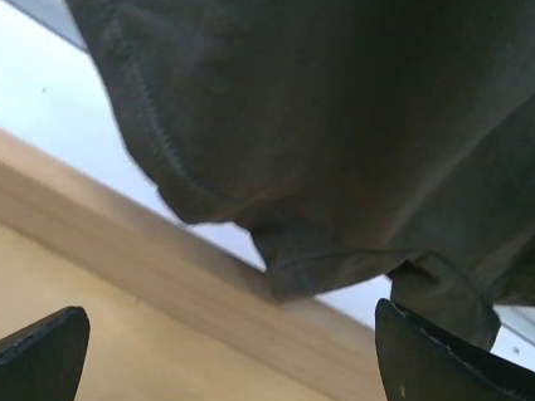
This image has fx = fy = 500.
Would the gripper still be short of the cloth at pixel column 422, row 116 after advancing 5.7 centimeters in the direction it points?
1. Yes 2. No
2. No
I'm aiming for the cloth at pixel column 422, row 116: left or right from here?
1. left 2. right
2. right
